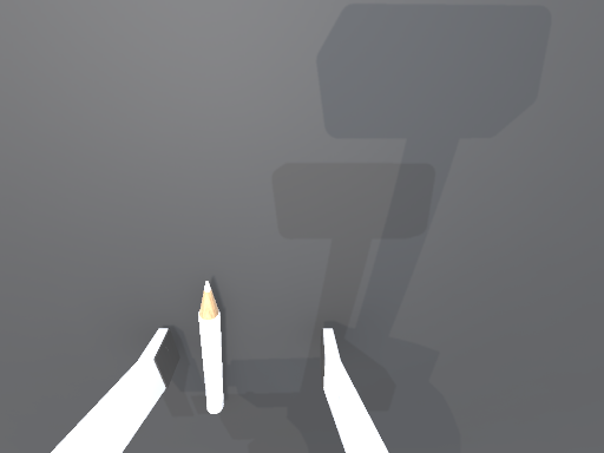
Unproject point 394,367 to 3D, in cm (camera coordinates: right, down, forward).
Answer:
(5.3, 8.1, 16.7)

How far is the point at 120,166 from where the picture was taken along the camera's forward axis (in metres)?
0.098

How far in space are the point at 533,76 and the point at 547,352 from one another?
156 millimetres

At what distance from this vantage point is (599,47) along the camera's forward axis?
8.5cm

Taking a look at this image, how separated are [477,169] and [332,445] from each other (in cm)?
22.1

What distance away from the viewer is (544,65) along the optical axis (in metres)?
0.087

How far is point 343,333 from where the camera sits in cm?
14.9

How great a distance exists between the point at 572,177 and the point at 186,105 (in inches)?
5.42

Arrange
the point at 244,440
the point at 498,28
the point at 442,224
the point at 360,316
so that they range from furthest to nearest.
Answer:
1. the point at 244,440
2. the point at 360,316
3. the point at 442,224
4. the point at 498,28

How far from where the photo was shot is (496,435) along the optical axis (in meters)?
0.219

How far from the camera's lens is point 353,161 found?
100 millimetres

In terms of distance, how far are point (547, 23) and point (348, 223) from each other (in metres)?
0.082

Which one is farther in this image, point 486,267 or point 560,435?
point 560,435

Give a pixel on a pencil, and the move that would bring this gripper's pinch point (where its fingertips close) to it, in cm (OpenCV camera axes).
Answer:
(211, 350), offset (-1.6, 0.1, -0.5)

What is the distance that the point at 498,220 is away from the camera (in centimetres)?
11.5

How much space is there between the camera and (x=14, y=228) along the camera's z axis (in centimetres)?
11.0

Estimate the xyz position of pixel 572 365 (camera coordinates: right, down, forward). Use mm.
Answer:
(161, 82, 172)

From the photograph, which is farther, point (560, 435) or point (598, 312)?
point (560, 435)
